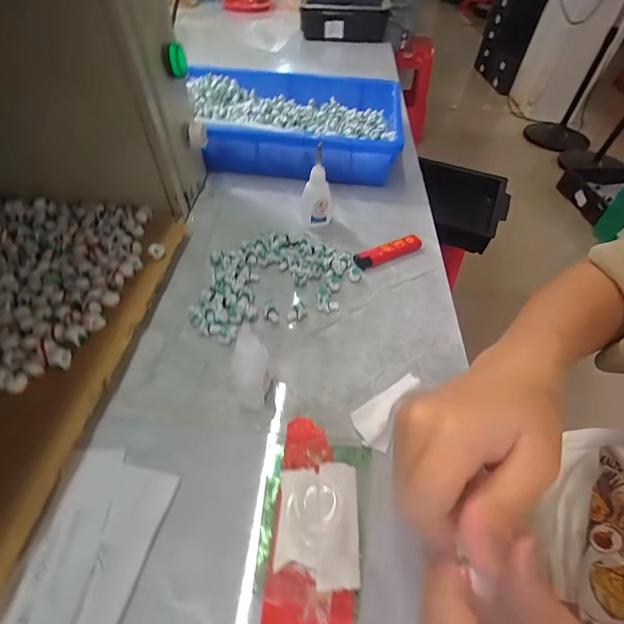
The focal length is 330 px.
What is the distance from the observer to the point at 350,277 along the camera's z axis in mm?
331

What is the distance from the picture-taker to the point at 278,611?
171 mm

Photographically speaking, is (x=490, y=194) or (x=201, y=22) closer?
(x=490, y=194)

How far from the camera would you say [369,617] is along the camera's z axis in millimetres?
171

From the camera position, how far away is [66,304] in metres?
0.275

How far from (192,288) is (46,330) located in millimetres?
118

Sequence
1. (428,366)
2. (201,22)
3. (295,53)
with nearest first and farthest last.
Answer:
(428,366)
(295,53)
(201,22)

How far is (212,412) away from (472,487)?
0.172 meters

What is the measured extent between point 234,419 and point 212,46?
1592 millimetres

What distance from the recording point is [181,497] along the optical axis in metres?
0.211

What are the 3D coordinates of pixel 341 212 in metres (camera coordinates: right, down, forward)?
(0.037, -0.122, 0.411)

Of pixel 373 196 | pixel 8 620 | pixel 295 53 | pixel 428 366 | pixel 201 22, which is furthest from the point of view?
pixel 201 22

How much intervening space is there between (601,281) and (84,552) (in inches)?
16.19

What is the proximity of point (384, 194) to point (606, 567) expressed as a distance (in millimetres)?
402

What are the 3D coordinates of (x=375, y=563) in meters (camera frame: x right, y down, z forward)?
(0.036, 0.142, 0.188)

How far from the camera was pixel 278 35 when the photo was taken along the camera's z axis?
3.885 feet

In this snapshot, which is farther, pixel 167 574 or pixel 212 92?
pixel 212 92

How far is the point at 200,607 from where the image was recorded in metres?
0.176

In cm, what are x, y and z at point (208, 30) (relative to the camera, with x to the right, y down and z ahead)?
(-38.9, -105.6, 124.7)

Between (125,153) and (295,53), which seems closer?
(125,153)

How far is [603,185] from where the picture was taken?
1977mm

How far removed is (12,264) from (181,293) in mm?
149

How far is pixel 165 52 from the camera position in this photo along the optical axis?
0.313m
